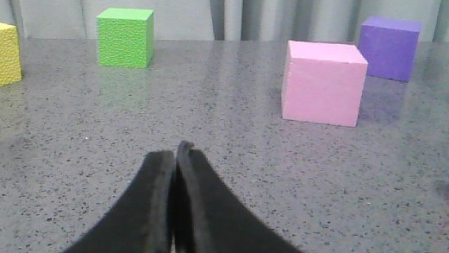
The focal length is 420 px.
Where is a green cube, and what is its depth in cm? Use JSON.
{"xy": [126, 29], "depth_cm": 49.6}
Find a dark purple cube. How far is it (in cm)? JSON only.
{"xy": [389, 41], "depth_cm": 48.9}
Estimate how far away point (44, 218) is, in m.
0.248
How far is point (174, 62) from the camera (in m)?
0.536
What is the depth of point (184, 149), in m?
0.119
